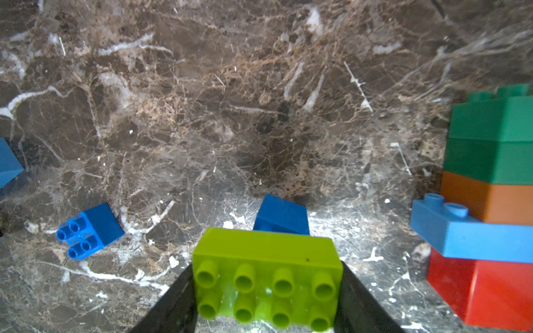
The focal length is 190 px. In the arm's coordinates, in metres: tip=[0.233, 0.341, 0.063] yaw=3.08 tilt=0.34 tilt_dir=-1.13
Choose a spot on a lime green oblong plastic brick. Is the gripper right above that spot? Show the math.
Lime green oblong plastic brick: pixel (267, 259)
Going straight down, the gripper lands at: (267, 272)
Error right in the image ≈ 0.002 m
Error up in the image ≈ 0.017 m
Image right, in the arm's axes = (cos(yaw), sin(yaw)) = (cos(3.08), sin(3.08)) = (-0.998, 0.062)
Image up, in the arm's axes = (-sin(yaw), cos(yaw)) = (-0.062, -0.998)
Move = error right × image right + error up × image up = 0.002 × (-0.998, 0.062) + 0.017 × (-0.062, -0.998) = (-0.003, -0.017) m
Target = tip + move = (0.233, 0.341) + (-0.003, -0.017) = (0.230, 0.324) m
Length of the move = √((-0.003)² + (-0.017)²) = 0.017 m
Lined up (within 0.02 m)? 0.017 < 0.02, so yes
